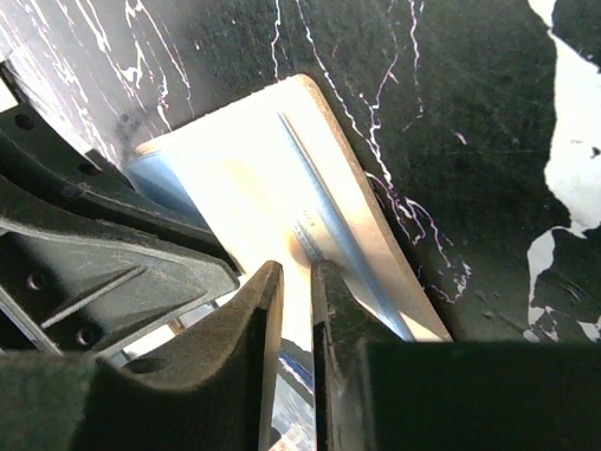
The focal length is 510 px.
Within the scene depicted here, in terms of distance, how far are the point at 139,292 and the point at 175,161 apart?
0.178 feet

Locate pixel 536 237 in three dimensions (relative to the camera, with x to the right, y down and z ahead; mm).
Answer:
(42, 2, 89)

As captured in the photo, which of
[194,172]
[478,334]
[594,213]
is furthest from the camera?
[194,172]

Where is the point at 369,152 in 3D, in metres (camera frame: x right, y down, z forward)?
(0.015, -0.016, 0.113)

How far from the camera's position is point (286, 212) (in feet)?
0.491

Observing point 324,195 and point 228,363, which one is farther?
point 324,195

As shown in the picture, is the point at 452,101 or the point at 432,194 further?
the point at 432,194

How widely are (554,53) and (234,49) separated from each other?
87 millimetres

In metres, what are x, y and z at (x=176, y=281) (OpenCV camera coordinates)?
(-0.047, 0.021, 0.197)

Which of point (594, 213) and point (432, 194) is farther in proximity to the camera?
point (432, 194)

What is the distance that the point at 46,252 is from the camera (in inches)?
7.98

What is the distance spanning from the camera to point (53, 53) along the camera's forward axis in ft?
1.035

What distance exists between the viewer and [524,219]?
3.46 inches

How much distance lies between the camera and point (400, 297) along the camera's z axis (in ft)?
0.449

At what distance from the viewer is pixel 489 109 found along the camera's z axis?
0.260 ft

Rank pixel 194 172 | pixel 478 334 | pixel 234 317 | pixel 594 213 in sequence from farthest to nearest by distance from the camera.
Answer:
pixel 194 172
pixel 478 334
pixel 234 317
pixel 594 213

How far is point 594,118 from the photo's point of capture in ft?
0.217

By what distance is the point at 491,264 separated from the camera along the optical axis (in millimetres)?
104

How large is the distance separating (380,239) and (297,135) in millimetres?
33

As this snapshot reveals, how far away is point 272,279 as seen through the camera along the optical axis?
0.134 meters

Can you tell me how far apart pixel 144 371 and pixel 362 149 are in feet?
0.220

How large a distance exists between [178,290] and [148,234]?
2.4 centimetres

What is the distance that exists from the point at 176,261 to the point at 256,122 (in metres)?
0.077
